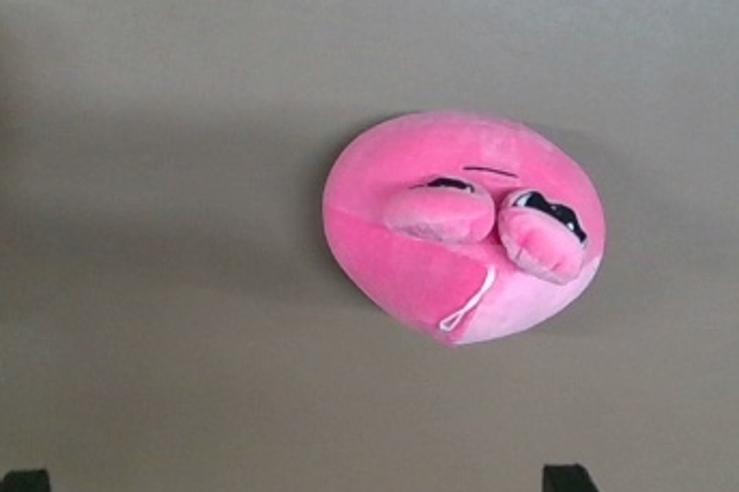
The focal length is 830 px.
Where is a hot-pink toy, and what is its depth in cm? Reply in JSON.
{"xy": [465, 224], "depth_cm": 44.7}
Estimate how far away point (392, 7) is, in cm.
61.6
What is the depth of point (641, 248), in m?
0.632
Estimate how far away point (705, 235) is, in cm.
62.6
